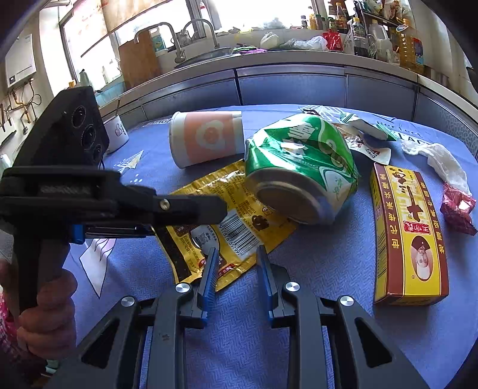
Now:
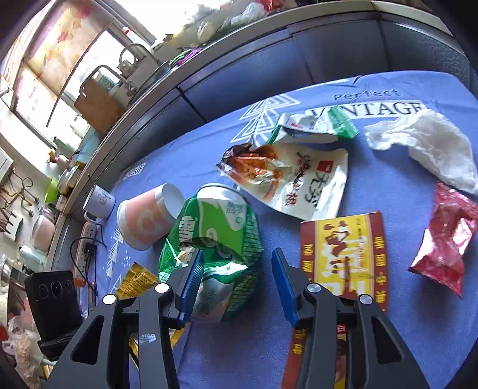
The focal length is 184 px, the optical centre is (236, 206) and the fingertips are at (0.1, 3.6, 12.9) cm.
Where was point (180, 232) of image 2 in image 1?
[293, 129]
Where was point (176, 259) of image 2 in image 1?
[281, 148]
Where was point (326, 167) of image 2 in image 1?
[377, 151]
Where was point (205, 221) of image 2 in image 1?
[326, 133]
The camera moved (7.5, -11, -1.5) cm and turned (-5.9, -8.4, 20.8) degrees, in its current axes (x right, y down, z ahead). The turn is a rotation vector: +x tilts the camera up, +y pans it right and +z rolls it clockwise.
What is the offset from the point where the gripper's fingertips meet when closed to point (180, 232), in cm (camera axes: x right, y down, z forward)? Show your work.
Match in image 1: (293, 129)
Lens distortion: significant, but it mostly cancels in the depth
Without the rotation = (293, 129) rotated by (5.9, 8.4, -20.8) degrees = (289, 79)
Shift in y = 79 - 232 = -153 px
Pixels from centre = 79 - 206 = -127 px
Depth = (focal length * move down - pixels from centre * move ahead) / shift = (184 * (-11) - (-127) * (-1.5)) / (-153) = (-2024 - 190.5) / (-153) = -2214.5 / (-153) = 14.5 cm
Right of the camera = (x - centre x) * depth / focal length = (180 - 236) * 14.5 / 184 = -4.4 cm
Down from the camera = (y - centre y) * depth / focal length = (232 - 206) * 14.5 / 184 = 2.0 cm
Offset = (right, down, depth) - fingertips = (-4.4, 2.0, 14.5) - (0.1, 3.6, 12.9) = (-4.5, -1.6, 1.6) cm
Between the fingers? no
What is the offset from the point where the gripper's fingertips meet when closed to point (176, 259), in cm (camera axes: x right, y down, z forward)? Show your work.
Match in image 1: (281, 148)
Lens distortion: small
Without the rotation = (281, 148) rotated by (5.9, 8.4, -20.8) degrees = (283, 105)
Shift in y = 105 - 259 = -154 px
Pixels from centre = 105 - 206 = -101 px
Depth = (focal length * move down - pixels from centre * move ahead) / shift = (184 * (-11) - (-101) * (-1.5)) / (-154) = (-2024 - 151.5) / (-154) = -2175.5 / (-154) = 14.1 cm
Right of the camera ≈ -4.9 cm
Down from the camera ≈ 4.4 cm
Offset = (right, down, depth) - fingertips = (-4.9, 4.4, 14.1) - (0.1, 3.6, 12.9) = (-5.0, 0.8, 1.2) cm
Between the fingers? no
